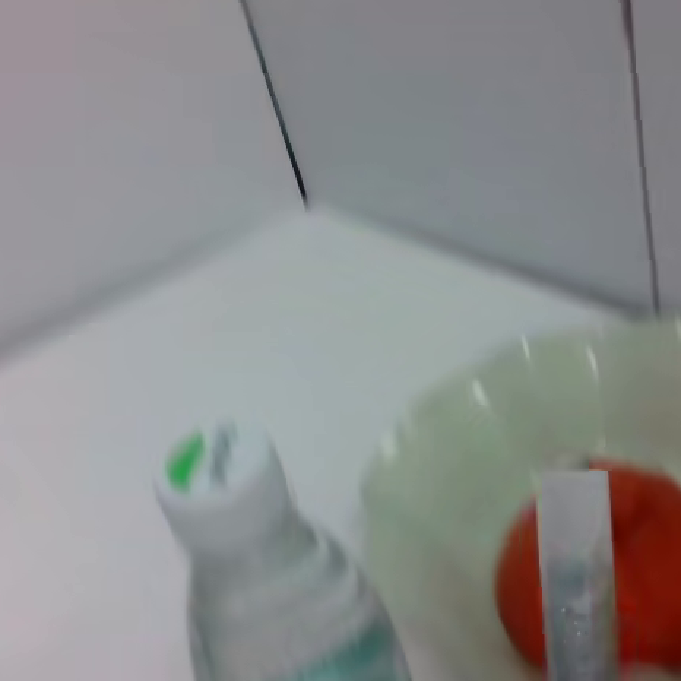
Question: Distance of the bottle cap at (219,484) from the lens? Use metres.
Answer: 0.220 metres

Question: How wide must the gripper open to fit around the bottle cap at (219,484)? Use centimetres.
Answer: 3.1 centimetres

